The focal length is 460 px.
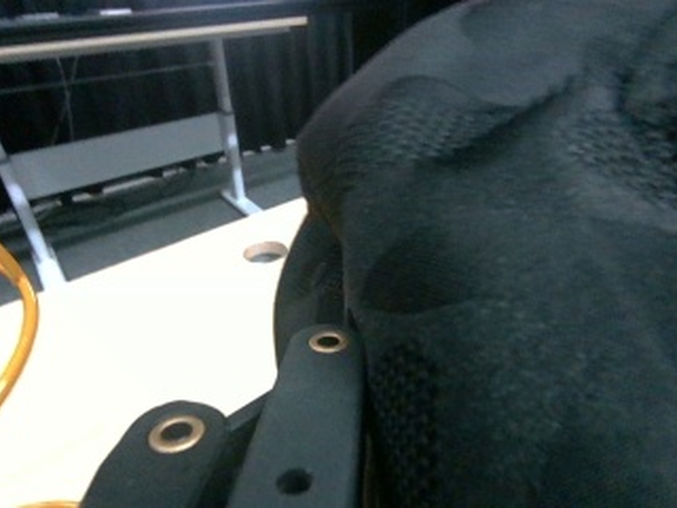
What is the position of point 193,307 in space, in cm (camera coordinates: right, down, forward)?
(-13.8, 5.1, 43.8)

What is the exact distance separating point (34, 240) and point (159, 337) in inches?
56.01

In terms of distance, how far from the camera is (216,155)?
227.6cm

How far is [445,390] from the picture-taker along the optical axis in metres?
0.062

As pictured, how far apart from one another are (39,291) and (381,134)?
67.58 inches

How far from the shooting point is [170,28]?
1021 millimetres

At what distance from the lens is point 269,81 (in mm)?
2296

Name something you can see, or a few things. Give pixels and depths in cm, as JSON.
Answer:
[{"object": "fabric", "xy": [572, 286], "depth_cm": 6.0}]

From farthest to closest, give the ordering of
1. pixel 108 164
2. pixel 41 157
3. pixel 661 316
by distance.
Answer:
pixel 108 164, pixel 41 157, pixel 661 316

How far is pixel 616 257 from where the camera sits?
61mm

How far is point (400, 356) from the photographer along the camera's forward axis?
6.9cm

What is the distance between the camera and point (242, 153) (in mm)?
2430

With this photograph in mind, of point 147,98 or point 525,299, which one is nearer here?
point 525,299

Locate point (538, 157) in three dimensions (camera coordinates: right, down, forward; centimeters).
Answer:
(3.1, -1.5, 7.1)

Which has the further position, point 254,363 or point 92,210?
point 92,210

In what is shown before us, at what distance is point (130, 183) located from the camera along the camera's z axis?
2.156 metres

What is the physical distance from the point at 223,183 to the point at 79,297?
1807 millimetres

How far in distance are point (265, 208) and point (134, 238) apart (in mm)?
536
